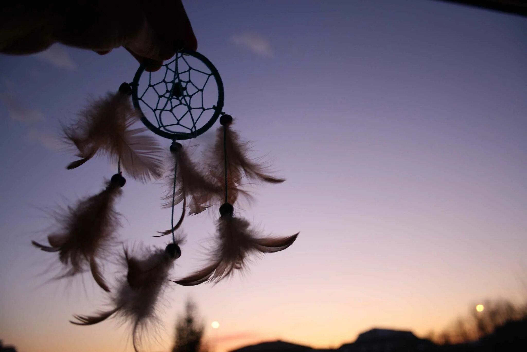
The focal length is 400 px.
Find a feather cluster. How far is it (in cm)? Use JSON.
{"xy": [234, 250], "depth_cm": 25.5}
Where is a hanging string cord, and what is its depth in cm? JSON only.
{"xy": [173, 200], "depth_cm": 26.3}
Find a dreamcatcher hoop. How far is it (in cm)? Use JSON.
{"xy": [178, 98], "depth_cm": 29.7}
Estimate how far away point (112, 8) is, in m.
0.217
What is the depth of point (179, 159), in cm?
28.6
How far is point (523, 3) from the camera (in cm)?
24.0
